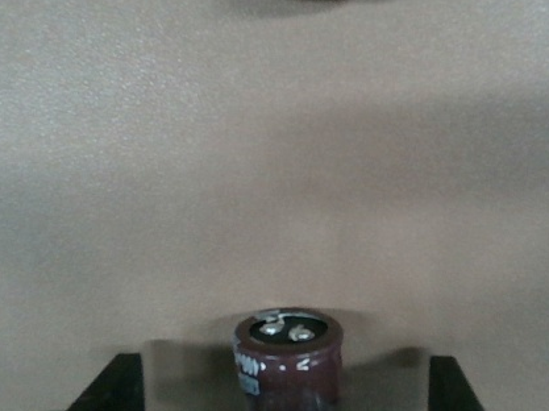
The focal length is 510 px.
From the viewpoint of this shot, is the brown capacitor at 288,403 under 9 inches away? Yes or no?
yes
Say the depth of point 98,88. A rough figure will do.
6 inches
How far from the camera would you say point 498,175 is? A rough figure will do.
5 inches
